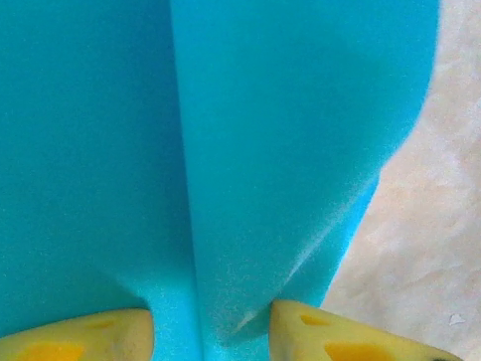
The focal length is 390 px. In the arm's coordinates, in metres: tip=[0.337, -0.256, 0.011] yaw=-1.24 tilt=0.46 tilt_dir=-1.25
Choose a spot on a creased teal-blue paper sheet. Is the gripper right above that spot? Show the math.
Creased teal-blue paper sheet: pixel (156, 121)
Spot straight below the gripper: (202, 318)
Gap right in the picture ≈ -0.009 m
Gap up in the picture ≈ 0.051 m
Picture right, in the arm's axes = (cos(yaw), sin(yaw)) = (cos(-1.24), sin(-1.24)) = (0.325, -0.946)
Picture up, in the arm's axes = (-sin(yaw), cos(yaw)) = (0.946, 0.325)
Move = gap right × picture right + gap up × picture up = -0.009 × (0.325, -0.946) + 0.051 × (0.946, 0.325) = (0.045, 0.025) m
Goal = tip + move = (0.337, -0.256) + (0.045, 0.025) = (0.382, -0.231) m
Distance to move = √(0.045² + 0.025²) = 0.051 m
Lined up (within 0.02 m)? 0.051 ≥ 0.02, so no
